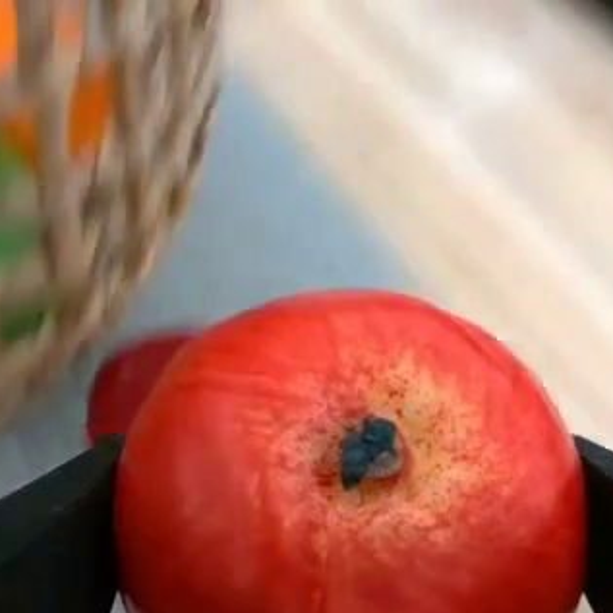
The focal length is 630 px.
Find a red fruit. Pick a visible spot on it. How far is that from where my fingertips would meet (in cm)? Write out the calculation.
Where the fingertips would meet: at (355, 459), depth ≈ 10.9 cm
Red fruit: at (354, 550), depth ≈ 7.7 cm
Forward = object depth - fingertip depth = 7.7 - 10.9 = -3.2 cm
Right of the fingertips ≈ -0.3 cm
Down from the fingertips ≈ 0.6 cm
Total distance = sqrt(forward^2 + right^2 + down^2) = sqrt((-3.2)^2 + (-0.3)^2 + 0.6^2) = 3.3 cm
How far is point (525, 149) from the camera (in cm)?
30.7
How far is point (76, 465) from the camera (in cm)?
9.2
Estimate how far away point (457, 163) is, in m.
0.301
